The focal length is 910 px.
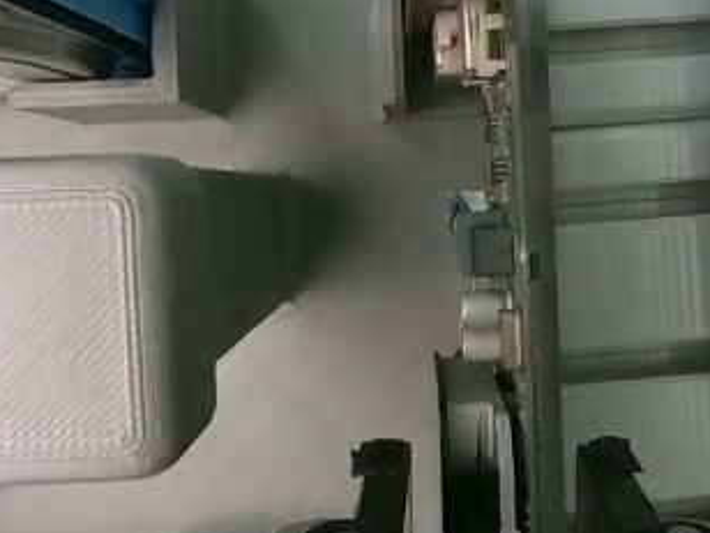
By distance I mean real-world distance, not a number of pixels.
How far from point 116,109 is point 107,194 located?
117mm

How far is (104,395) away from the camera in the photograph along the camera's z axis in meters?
0.081

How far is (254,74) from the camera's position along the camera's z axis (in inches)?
8.57

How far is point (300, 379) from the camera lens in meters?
0.224

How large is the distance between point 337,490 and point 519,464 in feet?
0.295

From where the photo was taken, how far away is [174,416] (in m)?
0.083

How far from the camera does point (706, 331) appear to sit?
0.722ft

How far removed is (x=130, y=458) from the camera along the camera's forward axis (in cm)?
8.2

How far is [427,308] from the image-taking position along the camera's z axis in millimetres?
220

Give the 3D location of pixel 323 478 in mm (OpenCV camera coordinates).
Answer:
(-7, 51, 226)

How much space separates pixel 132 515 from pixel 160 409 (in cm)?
15.9

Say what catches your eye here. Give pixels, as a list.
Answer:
- upright gpu (501, 296)

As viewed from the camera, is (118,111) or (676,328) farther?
(676,328)

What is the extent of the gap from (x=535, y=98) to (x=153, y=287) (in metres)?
0.153

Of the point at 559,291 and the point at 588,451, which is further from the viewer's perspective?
the point at 559,291

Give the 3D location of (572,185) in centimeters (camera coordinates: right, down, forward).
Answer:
(5.4, -2.0, 22.0)

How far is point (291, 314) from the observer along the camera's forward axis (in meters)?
0.223
